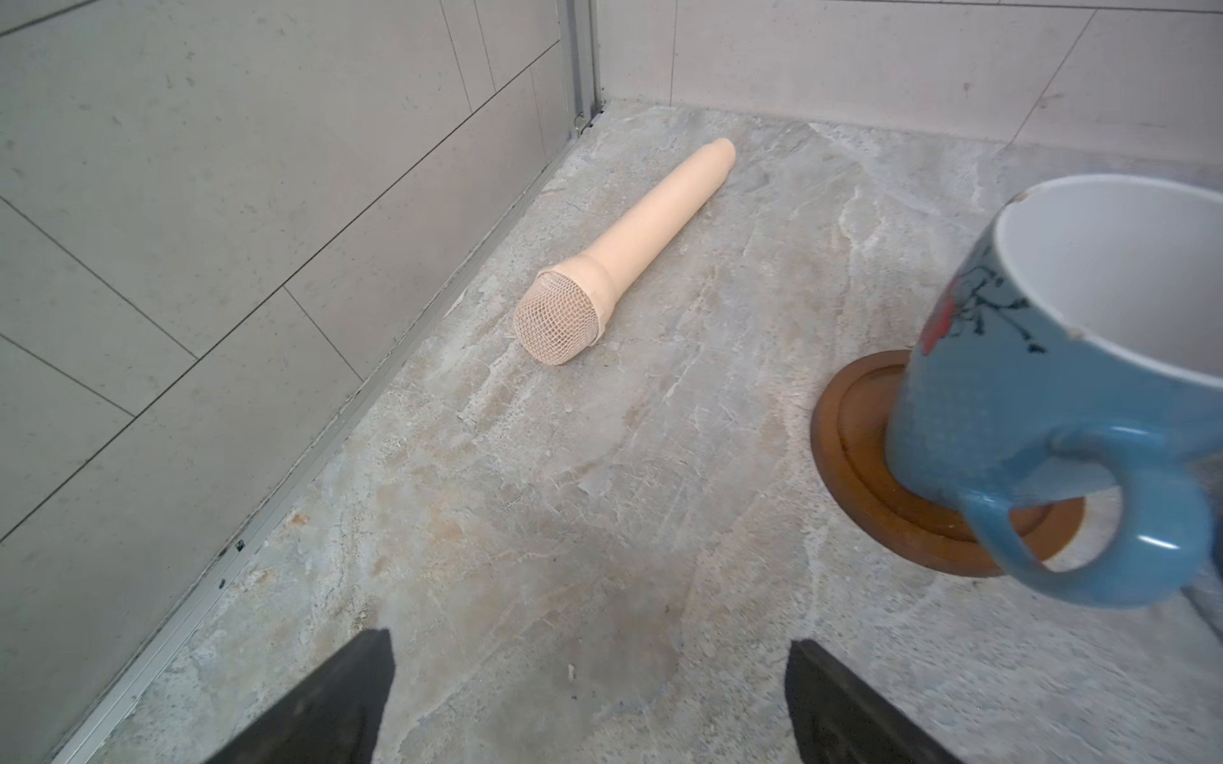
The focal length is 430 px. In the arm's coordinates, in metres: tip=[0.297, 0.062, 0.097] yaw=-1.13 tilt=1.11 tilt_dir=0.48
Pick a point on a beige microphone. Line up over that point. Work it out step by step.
Beige microphone: pixel (567, 306)
Spot straight below the gripper: (612, 684)
Offset right in the image ≈ -0.018 m
Offset up in the image ≈ 0.161 m
Image right, in the arm's axes = (cos(yaw), sin(yaw)) = (cos(-1.13), sin(-1.13)) = (0.427, -0.904)
Image up, in the arm's axes = (-sin(yaw), cos(yaw)) = (0.904, 0.427)
Move = offset right × image right + offset up × image up = -0.018 × (0.427, -0.904) + 0.161 × (0.904, 0.427) = (0.138, 0.085) m
Target = tip + move = (0.297, 0.062) + (0.138, 0.085) = (0.435, 0.147) m
Distance to move = √(0.138² + 0.085²) = 0.162 m
Lined up already (within 0.02 m)? 0.162 ≥ 0.02, so no
